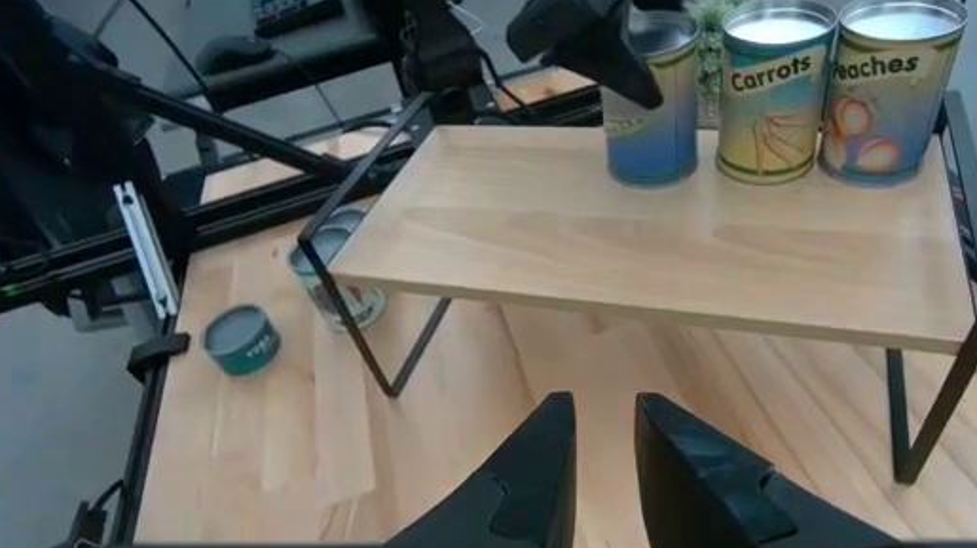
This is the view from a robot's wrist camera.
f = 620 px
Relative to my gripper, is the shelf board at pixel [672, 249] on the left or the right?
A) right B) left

A

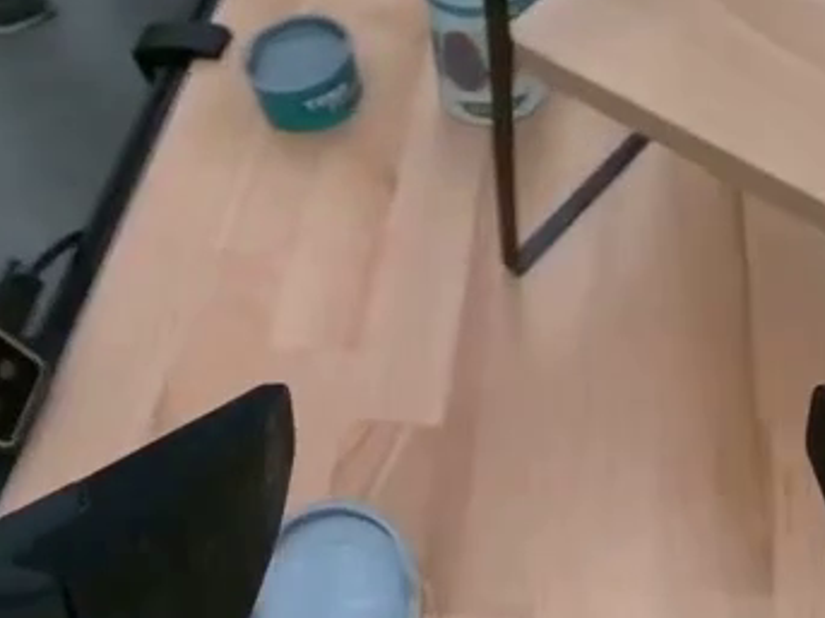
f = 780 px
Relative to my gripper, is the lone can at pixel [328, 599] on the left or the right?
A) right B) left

B

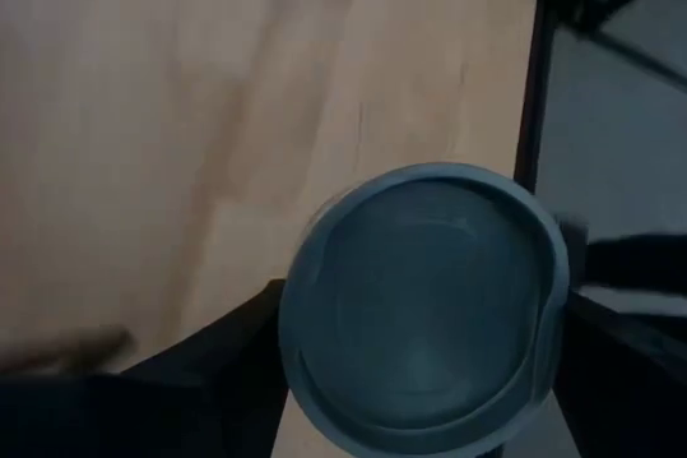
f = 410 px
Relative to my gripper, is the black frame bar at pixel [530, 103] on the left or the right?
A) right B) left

A

